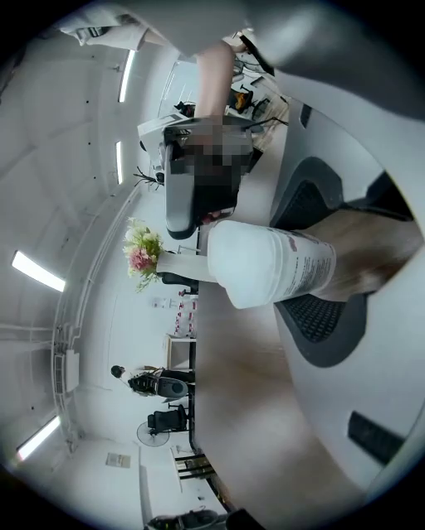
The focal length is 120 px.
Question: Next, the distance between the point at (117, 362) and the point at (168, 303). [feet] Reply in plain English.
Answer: As the crow flies, the point at (117, 362) to the point at (168, 303) is 6.1 ft.

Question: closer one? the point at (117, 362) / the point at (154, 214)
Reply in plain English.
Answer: Between the point at (117, 362) and the point at (154, 214), the one that comes first in depth is the point at (117, 362).

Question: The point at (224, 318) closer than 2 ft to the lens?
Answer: yes

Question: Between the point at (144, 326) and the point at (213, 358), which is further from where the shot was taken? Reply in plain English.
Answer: When the point at (213, 358) and the point at (144, 326) are compared by camera distance, the farther is the point at (144, 326).

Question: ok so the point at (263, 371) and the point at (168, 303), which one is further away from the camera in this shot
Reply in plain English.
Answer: As for the point at (263, 371) and the point at (168, 303), the farther away is the point at (168, 303).

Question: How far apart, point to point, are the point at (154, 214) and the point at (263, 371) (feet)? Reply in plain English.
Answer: The estimated distance from the point at (263, 371) to the point at (154, 214) is 15.3 ft.

